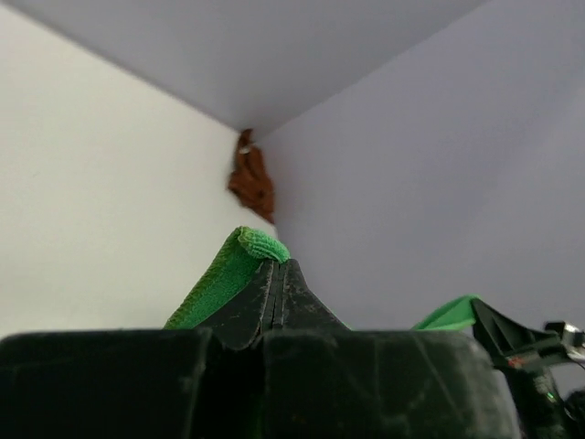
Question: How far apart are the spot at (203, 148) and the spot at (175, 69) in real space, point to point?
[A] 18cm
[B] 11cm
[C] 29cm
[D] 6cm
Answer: A

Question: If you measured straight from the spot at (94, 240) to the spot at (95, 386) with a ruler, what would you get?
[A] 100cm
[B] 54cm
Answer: B

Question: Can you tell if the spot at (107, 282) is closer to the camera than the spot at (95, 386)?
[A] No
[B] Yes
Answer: A

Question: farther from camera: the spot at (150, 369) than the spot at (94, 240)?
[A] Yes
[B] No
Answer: B

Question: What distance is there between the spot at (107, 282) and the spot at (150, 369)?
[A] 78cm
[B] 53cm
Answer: B

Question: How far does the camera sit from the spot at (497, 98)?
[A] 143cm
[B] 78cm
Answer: B

